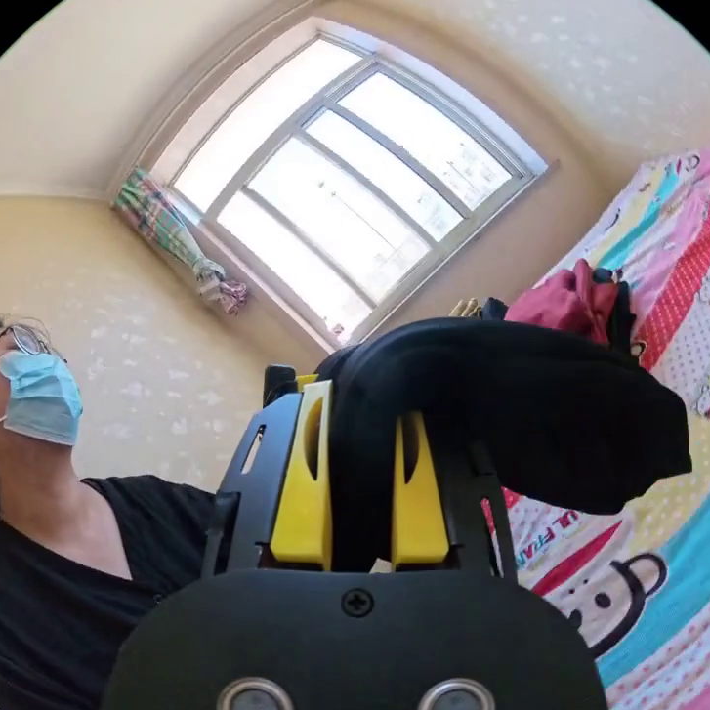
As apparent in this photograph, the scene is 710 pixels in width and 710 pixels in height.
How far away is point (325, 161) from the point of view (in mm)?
1635

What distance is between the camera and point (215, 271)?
1.59 m

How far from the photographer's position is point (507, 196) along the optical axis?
4.684ft

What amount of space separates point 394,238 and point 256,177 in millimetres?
1108

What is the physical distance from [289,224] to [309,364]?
97.1cm

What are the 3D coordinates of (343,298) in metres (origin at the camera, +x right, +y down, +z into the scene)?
(-0.077, -0.372, 1.783)

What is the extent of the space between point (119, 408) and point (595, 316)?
1.39 m

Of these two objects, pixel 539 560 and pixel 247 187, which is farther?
pixel 247 187

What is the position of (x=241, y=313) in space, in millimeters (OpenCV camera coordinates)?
(-759, -296, 1753)

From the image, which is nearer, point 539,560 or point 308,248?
point 539,560

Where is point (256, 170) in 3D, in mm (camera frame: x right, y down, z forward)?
(-707, -1364, 1701)

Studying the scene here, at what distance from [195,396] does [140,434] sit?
1.238ft

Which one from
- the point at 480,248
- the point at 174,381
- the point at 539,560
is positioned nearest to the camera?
the point at 539,560

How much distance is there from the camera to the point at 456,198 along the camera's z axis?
1.56m

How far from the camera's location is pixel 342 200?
167.5 centimetres

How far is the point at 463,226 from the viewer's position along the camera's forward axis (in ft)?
5.10

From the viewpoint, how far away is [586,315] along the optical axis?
400 millimetres

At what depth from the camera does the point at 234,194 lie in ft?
5.77

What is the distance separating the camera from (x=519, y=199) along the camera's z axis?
1.31 metres

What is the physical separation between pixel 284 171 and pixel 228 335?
1214 millimetres

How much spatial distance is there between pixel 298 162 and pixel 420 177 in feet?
2.73

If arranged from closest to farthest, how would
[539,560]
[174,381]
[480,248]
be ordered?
1. [539,560]
2. [174,381]
3. [480,248]
